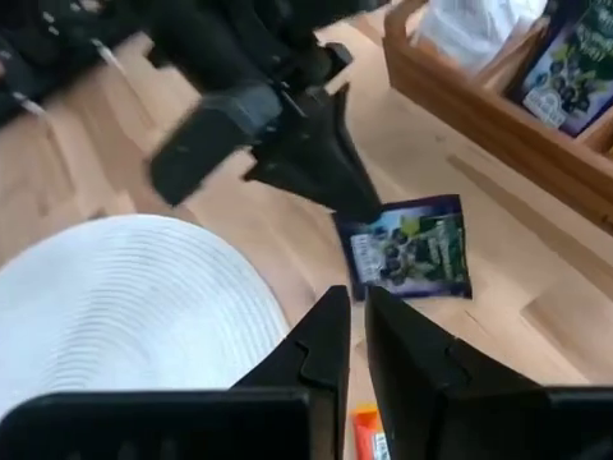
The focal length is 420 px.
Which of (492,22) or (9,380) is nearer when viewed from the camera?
(492,22)

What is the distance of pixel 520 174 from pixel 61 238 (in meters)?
0.387

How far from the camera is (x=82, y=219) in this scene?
389 mm

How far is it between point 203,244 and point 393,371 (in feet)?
0.894

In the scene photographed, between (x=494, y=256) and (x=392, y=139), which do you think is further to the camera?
(x=392, y=139)

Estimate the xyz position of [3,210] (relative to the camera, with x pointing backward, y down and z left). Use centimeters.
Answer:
(-43.2, -2.0, 30.9)

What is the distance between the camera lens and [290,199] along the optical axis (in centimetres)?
32.7

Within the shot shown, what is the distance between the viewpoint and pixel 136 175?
39.5 cm

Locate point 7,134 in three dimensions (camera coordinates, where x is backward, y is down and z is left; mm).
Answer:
(-497, -112, 352)

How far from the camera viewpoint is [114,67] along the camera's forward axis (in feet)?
1.619

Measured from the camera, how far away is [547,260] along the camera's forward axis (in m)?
0.245

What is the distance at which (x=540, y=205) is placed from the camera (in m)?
0.261

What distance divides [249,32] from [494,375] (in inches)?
7.15

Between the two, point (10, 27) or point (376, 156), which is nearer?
point (376, 156)

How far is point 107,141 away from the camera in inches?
16.99

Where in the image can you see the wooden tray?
[520,107]

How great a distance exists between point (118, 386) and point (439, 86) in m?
0.311

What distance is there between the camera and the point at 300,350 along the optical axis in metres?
0.069
